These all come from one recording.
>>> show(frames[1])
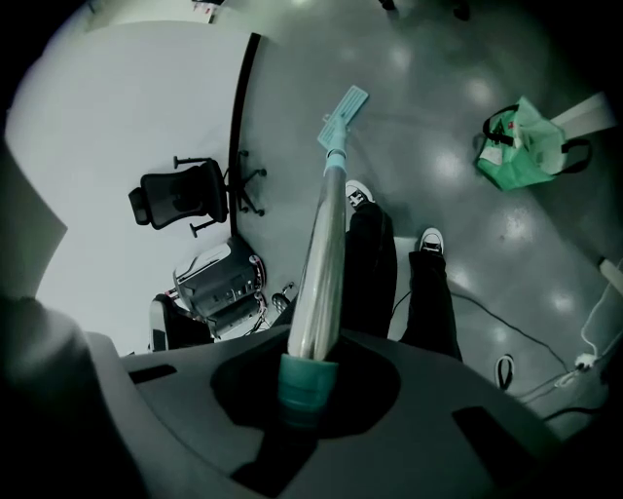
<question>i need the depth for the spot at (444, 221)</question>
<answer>~48.8 centimetres</answer>
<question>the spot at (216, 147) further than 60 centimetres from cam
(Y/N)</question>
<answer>Y</answer>
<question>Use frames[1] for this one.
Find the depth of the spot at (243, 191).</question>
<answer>~130.6 centimetres</answer>
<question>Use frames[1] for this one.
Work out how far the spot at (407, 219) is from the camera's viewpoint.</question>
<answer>~59.7 centimetres</answer>
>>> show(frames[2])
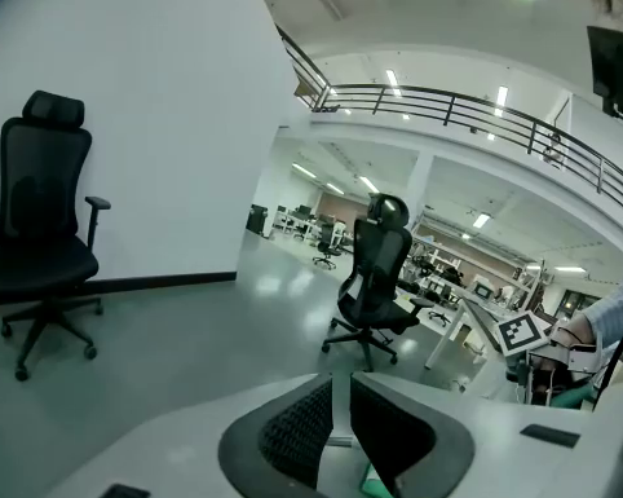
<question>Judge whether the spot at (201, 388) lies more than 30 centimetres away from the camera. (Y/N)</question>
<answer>Y</answer>
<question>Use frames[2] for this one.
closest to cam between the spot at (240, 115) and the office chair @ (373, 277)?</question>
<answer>the office chair @ (373, 277)</answer>
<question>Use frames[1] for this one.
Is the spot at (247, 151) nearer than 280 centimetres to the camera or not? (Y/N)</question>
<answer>Y</answer>
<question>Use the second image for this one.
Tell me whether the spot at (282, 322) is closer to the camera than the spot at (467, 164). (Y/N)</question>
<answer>Y</answer>
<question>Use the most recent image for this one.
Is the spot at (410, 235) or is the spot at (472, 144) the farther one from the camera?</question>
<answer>the spot at (472, 144)</answer>
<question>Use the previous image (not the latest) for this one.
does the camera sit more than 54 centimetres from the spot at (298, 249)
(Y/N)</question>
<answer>Y</answer>
